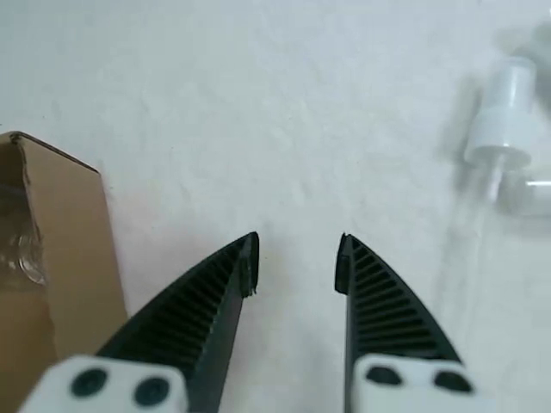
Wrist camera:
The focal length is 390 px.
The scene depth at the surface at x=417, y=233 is 170 mm.
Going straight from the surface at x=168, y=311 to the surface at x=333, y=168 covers 110 mm.
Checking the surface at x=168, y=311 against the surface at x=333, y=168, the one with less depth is the surface at x=168, y=311.
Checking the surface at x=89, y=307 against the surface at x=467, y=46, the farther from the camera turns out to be the surface at x=467, y=46.
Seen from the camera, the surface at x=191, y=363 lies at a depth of 83 mm.
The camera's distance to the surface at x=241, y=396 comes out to 164 mm.
